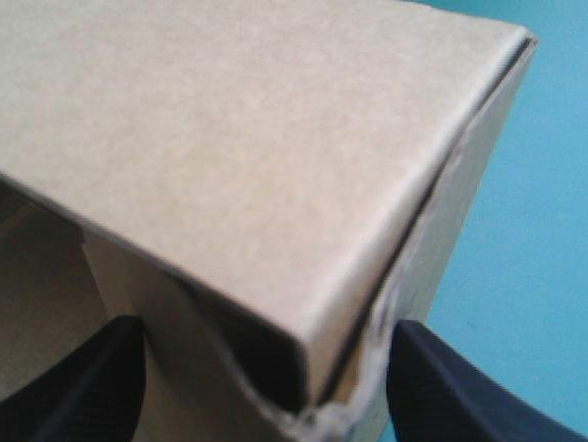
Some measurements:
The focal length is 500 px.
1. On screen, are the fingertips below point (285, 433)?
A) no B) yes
A) no
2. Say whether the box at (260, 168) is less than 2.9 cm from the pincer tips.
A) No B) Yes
A) No
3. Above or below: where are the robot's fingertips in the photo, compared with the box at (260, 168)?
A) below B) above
A) below
